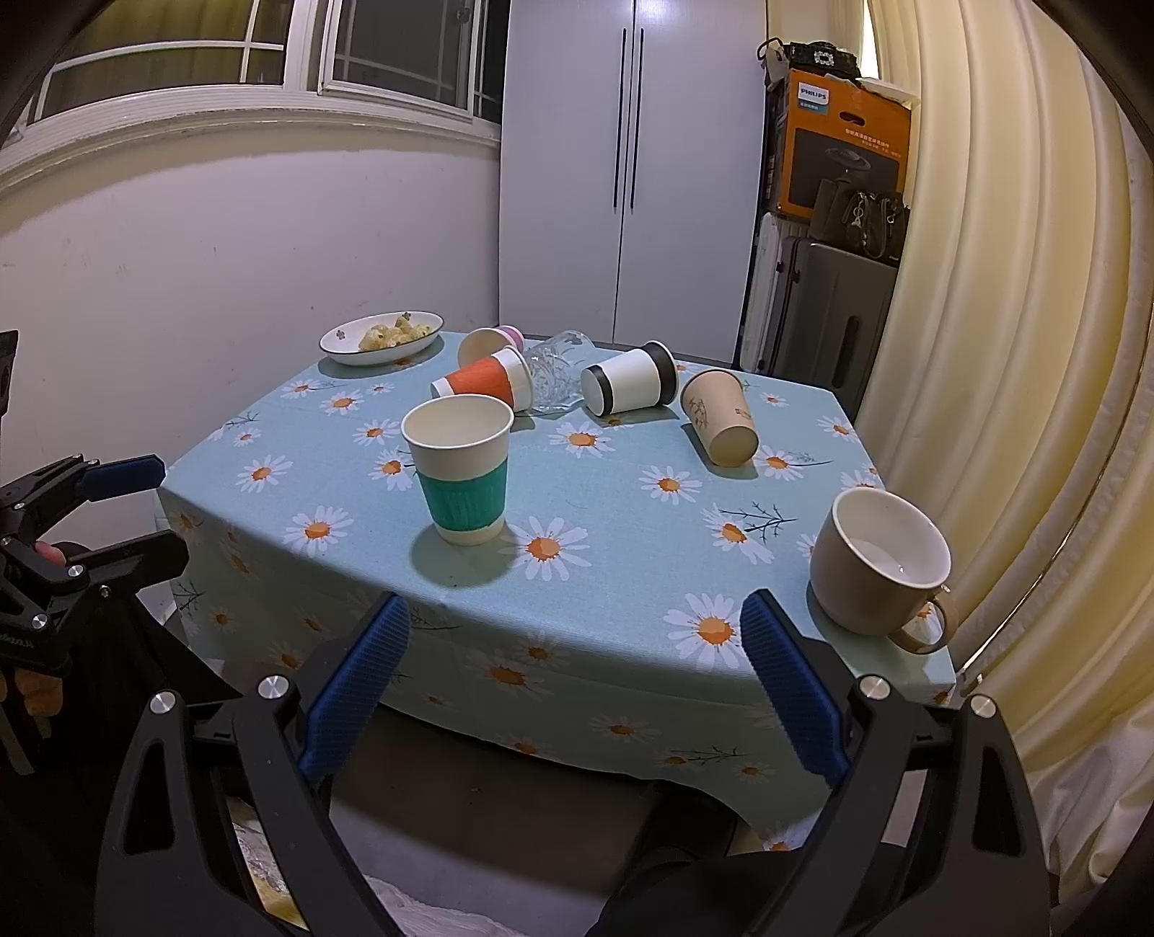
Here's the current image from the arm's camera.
[request] Which would the camera see as farther away: the teal-banded paper cup or the beige mug near [879, 584]?
A: the teal-banded paper cup
B: the beige mug
[reply] A
[request] 9 centimeters: is the teal-banded paper cup wider than that?
A: Yes
B: No
[reply] B
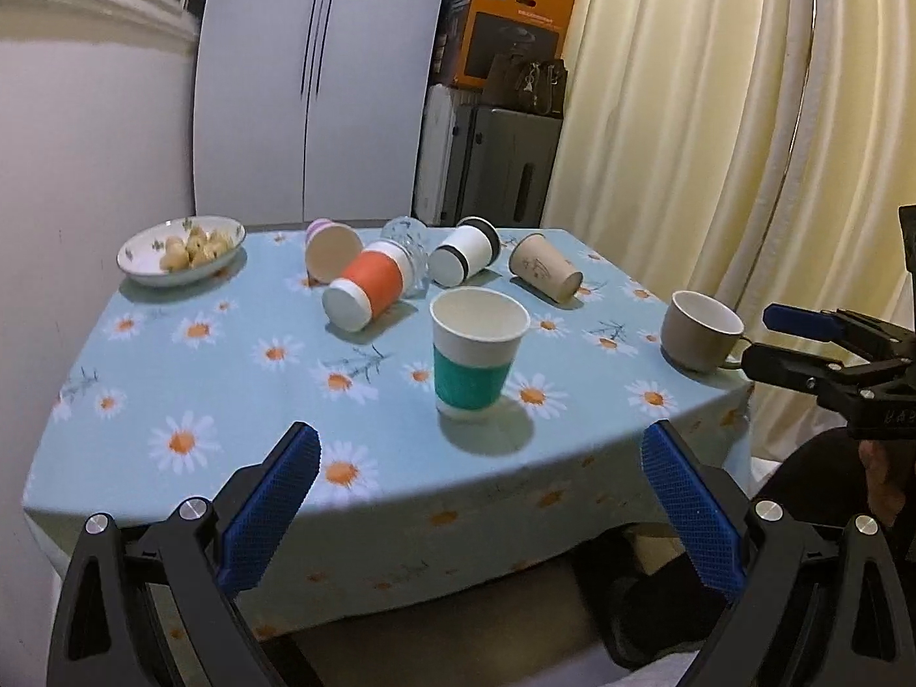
[request] Which would the camera see as farther away: the tan cup near [537, 262] or the beige mug near [700, 335]?
A: the beige mug
B: the tan cup
[reply] B
[request] 9 centimeters: is the orange-sleeved cup near [381, 274] wider than that?
A: No
B: Yes
[reply] A
